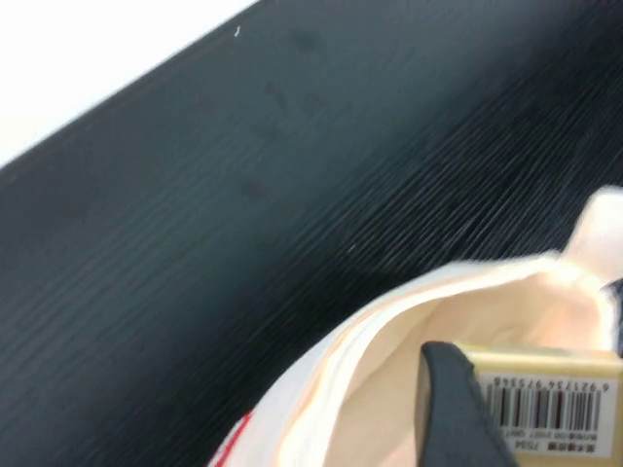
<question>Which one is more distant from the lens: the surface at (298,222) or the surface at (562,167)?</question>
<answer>It would be the surface at (562,167).</answer>
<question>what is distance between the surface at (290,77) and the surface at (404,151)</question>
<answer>Just about 0.082 m.</answer>
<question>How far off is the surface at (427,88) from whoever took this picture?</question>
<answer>0.375 m or so.</answer>
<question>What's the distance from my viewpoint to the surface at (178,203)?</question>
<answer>The depth is 0.319 m.</answer>
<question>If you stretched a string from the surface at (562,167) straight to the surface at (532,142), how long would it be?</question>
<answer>Around 0.024 m.</answer>
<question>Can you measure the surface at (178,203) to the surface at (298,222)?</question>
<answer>Approximately 0.066 m.</answer>
